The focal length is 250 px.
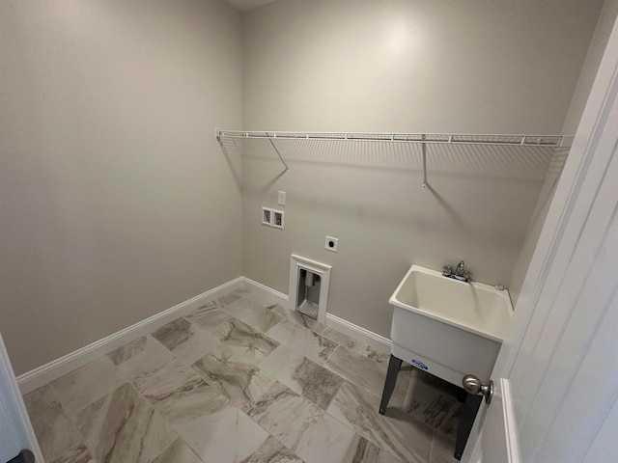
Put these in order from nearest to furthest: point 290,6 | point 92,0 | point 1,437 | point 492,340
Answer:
point 1,437, point 492,340, point 92,0, point 290,6

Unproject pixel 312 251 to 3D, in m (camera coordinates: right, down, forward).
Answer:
(0.03, 0.18, 2.27)

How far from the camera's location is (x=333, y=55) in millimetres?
1809

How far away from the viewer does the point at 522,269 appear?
4.33ft

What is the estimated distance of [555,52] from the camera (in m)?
1.23

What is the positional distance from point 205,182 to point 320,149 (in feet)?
3.44

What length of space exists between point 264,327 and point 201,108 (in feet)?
6.29

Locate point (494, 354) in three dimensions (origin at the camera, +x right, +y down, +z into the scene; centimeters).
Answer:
(83, 55, 114)

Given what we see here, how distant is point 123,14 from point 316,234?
1.91 meters

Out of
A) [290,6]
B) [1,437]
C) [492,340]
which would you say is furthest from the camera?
[290,6]

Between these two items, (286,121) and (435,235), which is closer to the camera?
(435,235)

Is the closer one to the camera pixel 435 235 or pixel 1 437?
pixel 1 437

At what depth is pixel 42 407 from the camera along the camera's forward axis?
1.46m

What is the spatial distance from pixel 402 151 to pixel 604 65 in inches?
47.9

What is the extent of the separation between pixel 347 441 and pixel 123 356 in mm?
1644

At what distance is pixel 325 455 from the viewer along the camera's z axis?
4.36 feet

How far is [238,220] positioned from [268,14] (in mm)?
1782

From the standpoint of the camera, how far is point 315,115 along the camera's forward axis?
6.49ft

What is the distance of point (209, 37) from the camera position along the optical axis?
6.55 feet

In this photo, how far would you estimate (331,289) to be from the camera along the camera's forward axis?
2.24 meters

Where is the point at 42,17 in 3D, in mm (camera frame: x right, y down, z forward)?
(-1340, -1073, 1278)

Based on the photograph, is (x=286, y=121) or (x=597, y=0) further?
(x=286, y=121)

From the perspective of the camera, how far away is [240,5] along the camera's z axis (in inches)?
81.4
